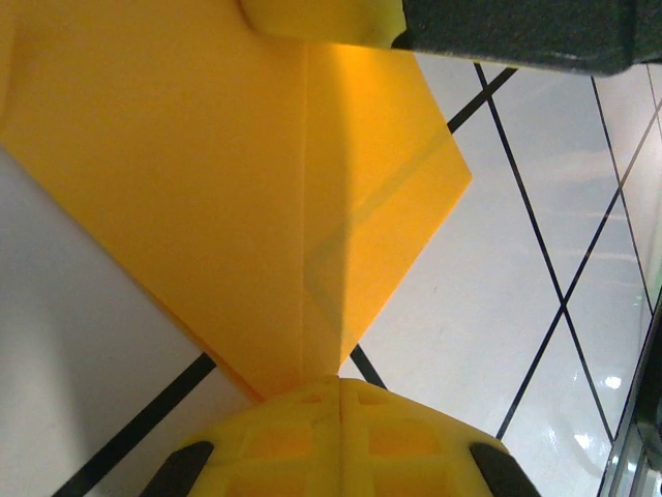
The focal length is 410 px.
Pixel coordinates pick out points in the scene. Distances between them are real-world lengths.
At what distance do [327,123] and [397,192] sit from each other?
1.13 inches

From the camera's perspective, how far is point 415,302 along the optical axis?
118 millimetres

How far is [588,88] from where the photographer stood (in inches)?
8.04

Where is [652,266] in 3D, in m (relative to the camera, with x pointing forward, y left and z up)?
(0.271, -0.216, -0.010)

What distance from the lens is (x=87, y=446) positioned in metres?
0.066

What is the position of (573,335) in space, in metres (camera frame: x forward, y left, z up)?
(0.187, -0.113, -0.039)

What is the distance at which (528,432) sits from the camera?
15.9cm

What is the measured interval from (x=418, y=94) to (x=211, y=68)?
0.064 m

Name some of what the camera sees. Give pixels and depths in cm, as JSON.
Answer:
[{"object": "sheet", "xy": [207, 185], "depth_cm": 8.0}]

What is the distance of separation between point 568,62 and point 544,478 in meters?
0.170

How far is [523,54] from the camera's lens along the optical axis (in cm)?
6.2

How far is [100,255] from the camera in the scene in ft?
0.223

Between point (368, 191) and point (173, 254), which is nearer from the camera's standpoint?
point (173, 254)

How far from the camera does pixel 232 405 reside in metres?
0.082

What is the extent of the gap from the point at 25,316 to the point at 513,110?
0.163m

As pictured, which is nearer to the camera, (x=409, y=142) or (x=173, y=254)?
(x=173, y=254)

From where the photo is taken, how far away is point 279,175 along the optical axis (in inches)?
3.53
